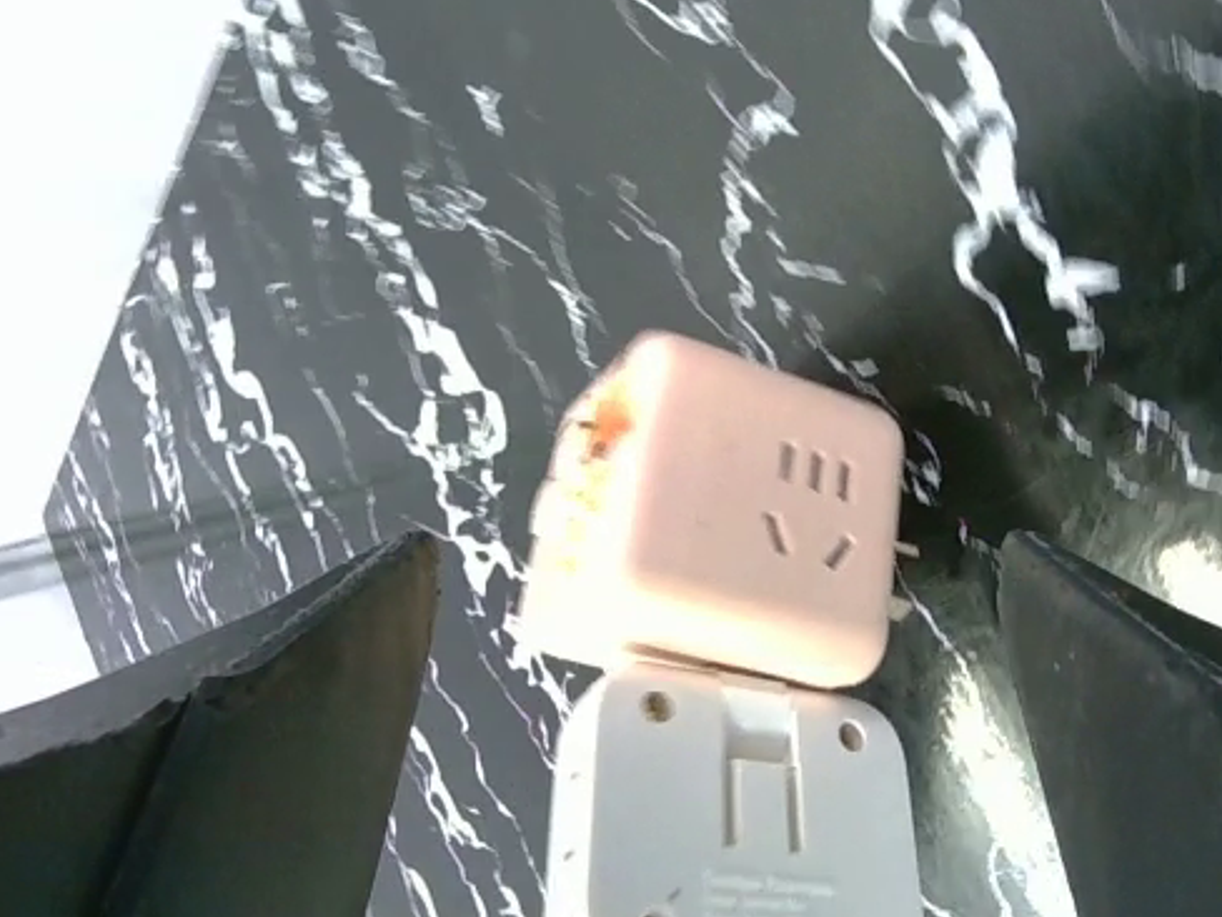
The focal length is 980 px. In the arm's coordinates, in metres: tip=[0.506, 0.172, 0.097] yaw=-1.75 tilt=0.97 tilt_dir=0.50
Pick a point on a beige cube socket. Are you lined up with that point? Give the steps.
Beige cube socket: pixel (719, 497)
Where the gripper would land if it went straight down: (916, 491)
Offset right in the picture ≈ -0.018 m
Offset up in the picture ≈ 0.003 m
Picture right, in the arm's axes = (cos(yaw), sin(yaw)) = (cos(-1.75), sin(-1.75)) = (-0.178, -0.984)
Picture up, in the arm's axes = (-sin(yaw), cos(yaw)) = (0.984, -0.178)
Move = offset right × picture right + offset up × picture up = -0.018 × (-0.178, -0.984) + 0.003 × (0.984, -0.178) = (0.006, 0.017) m
Goal = tip + move = (0.506, 0.172) + (0.006, 0.017) = (0.512, 0.189) m
Distance to move = √(0.006² + 0.017²) = 0.018 m
Lined up (within 0.02 m)? 0.018 < 0.02, so yes
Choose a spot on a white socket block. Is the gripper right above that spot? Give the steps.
White socket block: pixel (729, 815)
Where the gripper would land if it went straight down: (916, 491)
Offset right in the picture ≈ -0.004 m
Offset up in the picture ≈ -0.047 m
Picture right, in the arm's axes = (cos(yaw), sin(yaw)) = (cos(-1.75), sin(-1.75)) = (-0.178, -0.984)
Picture up, in the arm's axes = (-sin(yaw), cos(yaw)) = (0.984, -0.178)
Move = offset right × picture right + offset up × picture up = -0.004 × (-0.178, -0.984) + (-0.047) × (0.984, -0.178) = (-0.046, 0.012) m
Goal = tip + move = (0.506, 0.172) + (-0.046, 0.012) = (0.460, 0.184) m
Distance to move = √((-0.046)² + 0.012²) = 0.048 m
Lined up (within 0.02 m)? 0.048 ≥ 0.02, so no
